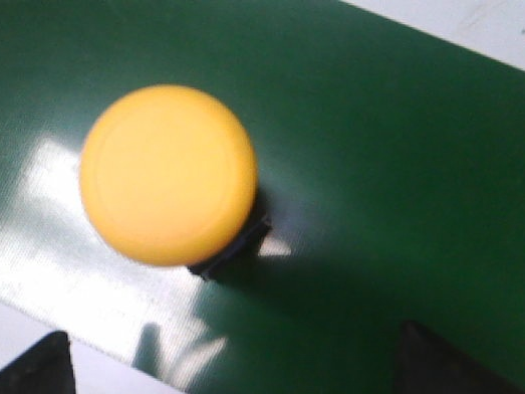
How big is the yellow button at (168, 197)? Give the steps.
Actual span ≈ 3.4 cm
Edge pixels: (168, 85), (168, 264)
Span in pixels = 264 − 85 = 179 px
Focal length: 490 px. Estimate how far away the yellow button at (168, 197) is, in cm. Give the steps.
Distance from the camera = focal length × actual span / span in pixels = 490 × 3.4 / 179 = 9.3 cm
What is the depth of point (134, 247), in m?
0.090
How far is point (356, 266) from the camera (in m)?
0.165
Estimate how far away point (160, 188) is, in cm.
9.0
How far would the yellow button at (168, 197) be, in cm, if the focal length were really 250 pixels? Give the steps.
Distance from the camera = focal length × actual span / span in pixels = 250 × 3.4 / 179 = 4.7 cm
